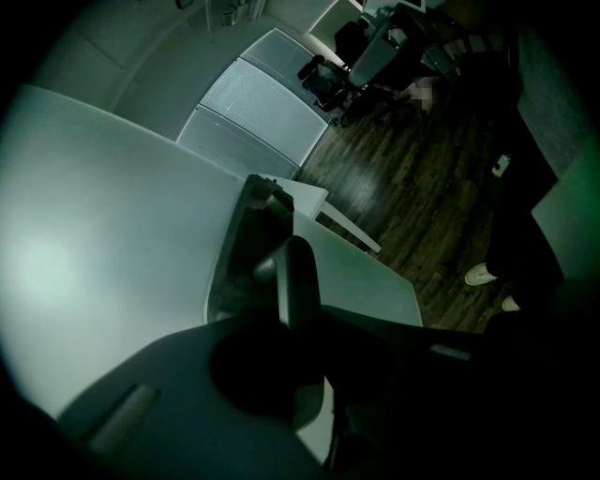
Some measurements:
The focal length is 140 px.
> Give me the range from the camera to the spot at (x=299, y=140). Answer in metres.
2.469 metres.
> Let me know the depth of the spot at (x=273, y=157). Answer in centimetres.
About 243.5 centimetres.
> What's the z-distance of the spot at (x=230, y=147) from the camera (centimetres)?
Around 207.2 centimetres.
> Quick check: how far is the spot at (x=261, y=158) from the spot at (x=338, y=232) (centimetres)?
I'd say 203.7 centimetres.
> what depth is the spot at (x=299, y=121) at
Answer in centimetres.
Somewhere near 229.4 centimetres.
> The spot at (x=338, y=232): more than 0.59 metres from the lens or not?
yes
